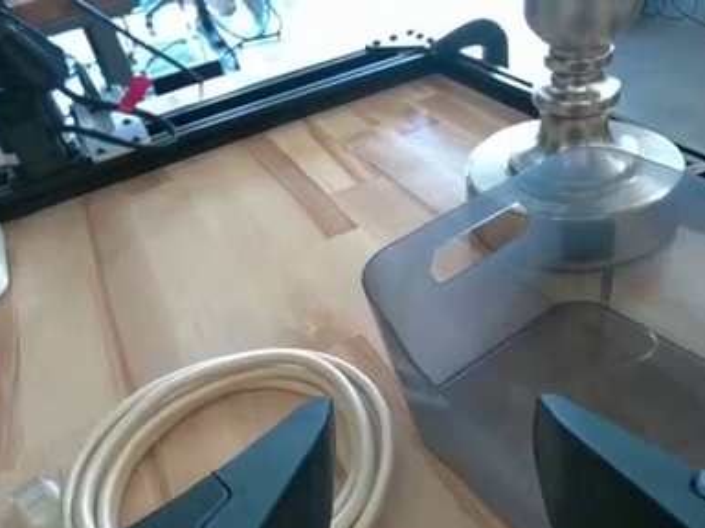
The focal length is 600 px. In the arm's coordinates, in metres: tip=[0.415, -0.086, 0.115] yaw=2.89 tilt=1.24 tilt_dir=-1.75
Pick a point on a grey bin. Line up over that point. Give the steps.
Grey bin: pixel (671, 349)
Spot straight below the gripper: below the picture
Offset right in the picture: about 0.101 m
Offset up in the picture: about 0.142 m
Picture right, in the arm's axes = (cos(yaw), sin(yaw)) = (cos(2.89), sin(2.89)) = (-0.969, 0.249)
Picture up, in the arm's axes = (-sin(yaw), cos(yaw)) = (-0.249, -0.969)
Move = offset right * picture right + offset up * picture up = 0.101 * (-0.969, 0.249) + 0.142 * (-0.249, -0.969) = (-0.133, -0.112) m
New position = tip + move = (0.415, -0.086) + (-0.133, -0.112) = (0.282, -0.198) m
Distance to move = sqrt((-0.133)^2 + (-0.112)^2) = 0.174 m
Lined up before the move (within 0.02 m)? 0.174 >= 0.02, so no
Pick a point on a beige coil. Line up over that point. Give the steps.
Beige coil: pixel (213, 422)
Spot straight below the gripper: below the picture
Offset right in the picture: about -0.123 m
Offset up in the picture: about 0.123 m
Picture right, in the arm's axes = (cos(yaw), sin(yaw)) = (cos(2.89), sin(2.89)) = (-0.969, 0.249)
Picture up, in the arm's axes = (-sin(yaw), cos(yaw)) = (-0.249, -0.969)
Move = offset right * picture right + offset up * picture up = -0.123 * (-0.969, 0.249) + 0.123 * (-0.249, -0.969) = (0.089, -0.150) m
New position = tip + move = (0.415, -0.086) + (0.089, -0.150) = (0.504, -0.236) m
Distance to move = sqrt(0.089^2 + (-0.150)^2) = 0.174 m
Lined up before the move (within 0.02 m)? 0.174 >= 0.02, so no
